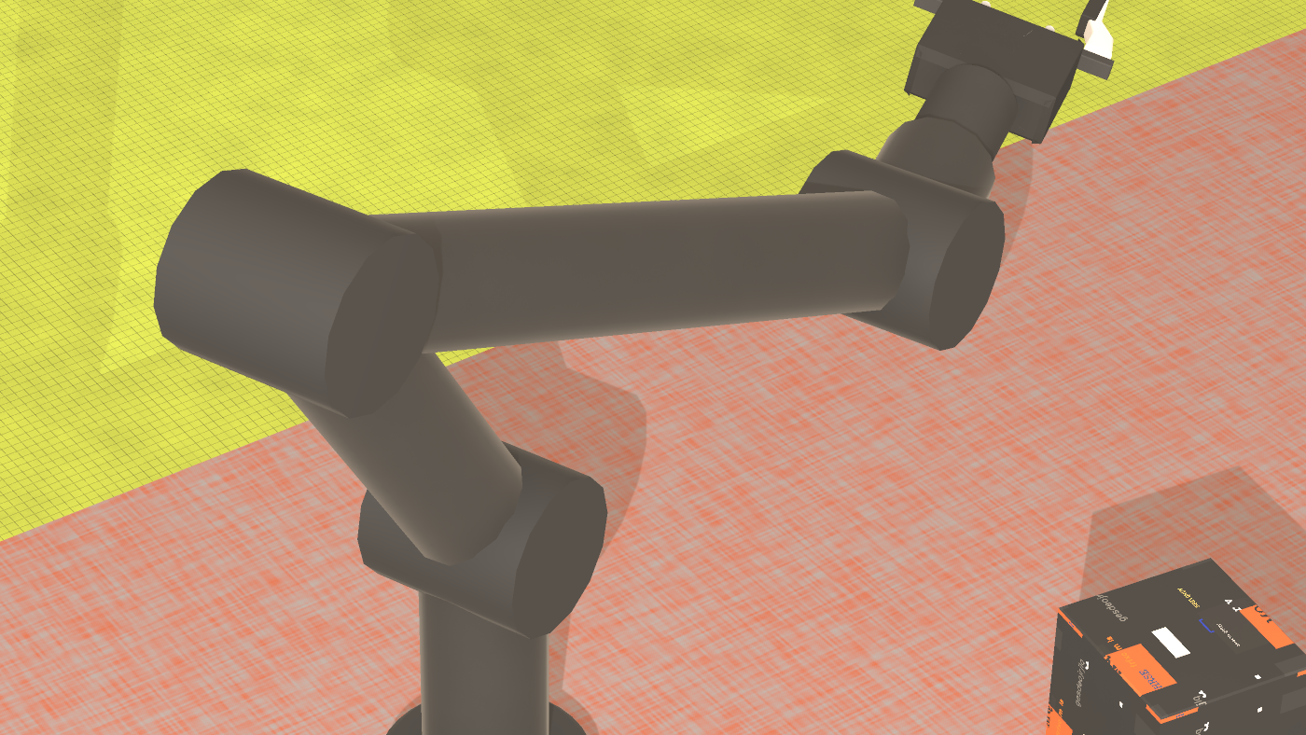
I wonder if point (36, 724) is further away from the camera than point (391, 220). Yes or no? yes
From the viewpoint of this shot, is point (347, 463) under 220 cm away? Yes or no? yes
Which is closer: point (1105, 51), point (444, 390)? point (444, 390)
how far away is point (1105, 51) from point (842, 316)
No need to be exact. 22 cm
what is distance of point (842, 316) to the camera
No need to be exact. 206 cm
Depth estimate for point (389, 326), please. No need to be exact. 145 cm
